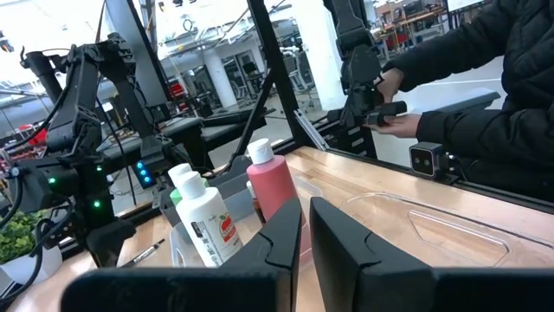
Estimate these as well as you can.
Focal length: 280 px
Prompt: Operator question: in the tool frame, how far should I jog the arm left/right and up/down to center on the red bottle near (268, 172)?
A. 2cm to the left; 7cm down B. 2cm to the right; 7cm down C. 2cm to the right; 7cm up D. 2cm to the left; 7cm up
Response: A

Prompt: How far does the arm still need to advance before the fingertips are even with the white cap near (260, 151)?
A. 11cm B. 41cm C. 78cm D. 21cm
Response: D

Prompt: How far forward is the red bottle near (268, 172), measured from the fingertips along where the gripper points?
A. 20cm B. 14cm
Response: A

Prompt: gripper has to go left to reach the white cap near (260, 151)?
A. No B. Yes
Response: B

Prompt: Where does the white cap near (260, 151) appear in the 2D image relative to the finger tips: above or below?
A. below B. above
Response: B

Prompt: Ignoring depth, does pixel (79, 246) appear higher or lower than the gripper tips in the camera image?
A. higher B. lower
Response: B

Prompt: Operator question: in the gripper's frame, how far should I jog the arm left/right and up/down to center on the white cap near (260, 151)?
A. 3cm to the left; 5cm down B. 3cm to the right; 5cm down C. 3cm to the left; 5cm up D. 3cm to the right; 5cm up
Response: A

